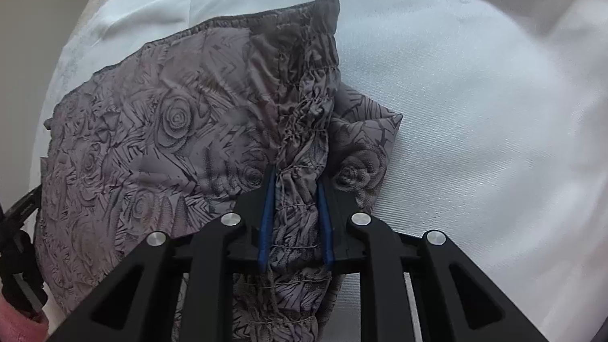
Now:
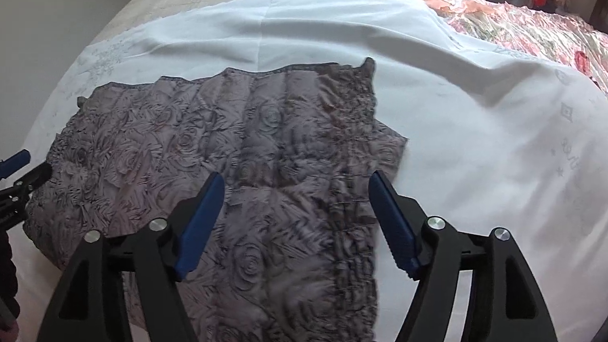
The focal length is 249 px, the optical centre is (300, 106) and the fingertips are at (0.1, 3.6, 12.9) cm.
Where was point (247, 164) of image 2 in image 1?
[144, 196]
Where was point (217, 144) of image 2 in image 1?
[112, 168]
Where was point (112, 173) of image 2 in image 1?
[51, 205]
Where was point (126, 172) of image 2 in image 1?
[56, 203]
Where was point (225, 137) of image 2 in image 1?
[118, 156]
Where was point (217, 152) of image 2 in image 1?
[112, 179]
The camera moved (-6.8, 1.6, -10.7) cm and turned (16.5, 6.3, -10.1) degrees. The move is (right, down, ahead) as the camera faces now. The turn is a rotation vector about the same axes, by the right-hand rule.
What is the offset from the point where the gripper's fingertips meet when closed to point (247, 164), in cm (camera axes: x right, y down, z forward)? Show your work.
Same point in image 1: (144, 196)
Lens distortion: too large to triangulate
Depth ≈ 18.3 cm
Right of the camera ≈ -4.0 cm
Down from the camera ≈ 4.4 cm
From the fingertips = (right, down, depth) - fingertips = (-4.0, 4.4, 18.3) - (0.1, 3.6, 12.9) = (-4.1, 0.8, 5.4) cm
Between the fingers? no
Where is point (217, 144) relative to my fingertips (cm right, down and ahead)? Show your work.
Same point in image 1: (112, 168)
Lens distortion: too large to triangulate
Depth ≈ 19.4 cm
Right of the camera ≈ -6.7 cm
Down from the camera ≈ 3.1 cm
From the fingertips = (right, down, depth) - fingertips = (-6.7, 3.1, 19.4) - (0.1, 3.6, 12.9) = (-6.8, -0.5, 6.5) cm
Between the fingers? no
